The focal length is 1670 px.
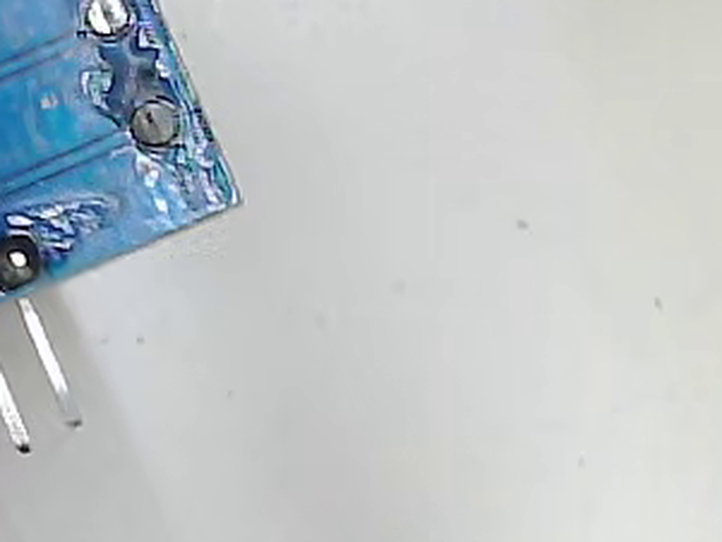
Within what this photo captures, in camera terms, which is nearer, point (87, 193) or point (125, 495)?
point (87, 193)

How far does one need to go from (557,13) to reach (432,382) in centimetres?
5.7

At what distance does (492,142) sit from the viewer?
0.233m

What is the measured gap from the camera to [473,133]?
233 mm

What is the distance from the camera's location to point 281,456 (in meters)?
0.224

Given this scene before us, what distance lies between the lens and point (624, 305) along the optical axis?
237mm

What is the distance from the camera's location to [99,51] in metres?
0.142

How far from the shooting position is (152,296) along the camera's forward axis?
0.719 feet

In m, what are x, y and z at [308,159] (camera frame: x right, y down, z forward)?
(-0.007, -0.015, 0.225)

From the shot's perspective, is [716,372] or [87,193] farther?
[716,372]

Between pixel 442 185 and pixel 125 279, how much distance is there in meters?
0.046

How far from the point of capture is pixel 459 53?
0.765ft

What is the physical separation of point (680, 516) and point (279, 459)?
0.199ft

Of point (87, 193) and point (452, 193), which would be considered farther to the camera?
point (452, 193)

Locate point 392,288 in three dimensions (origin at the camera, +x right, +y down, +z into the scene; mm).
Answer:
(4, 2, 229)

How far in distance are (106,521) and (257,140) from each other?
5.5cm

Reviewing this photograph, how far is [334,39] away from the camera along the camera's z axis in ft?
0.746

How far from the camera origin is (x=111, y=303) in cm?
21.8

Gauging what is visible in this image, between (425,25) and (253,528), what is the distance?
0.074 metres

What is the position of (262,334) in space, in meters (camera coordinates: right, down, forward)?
(-0.013, 0.009, 0.223)
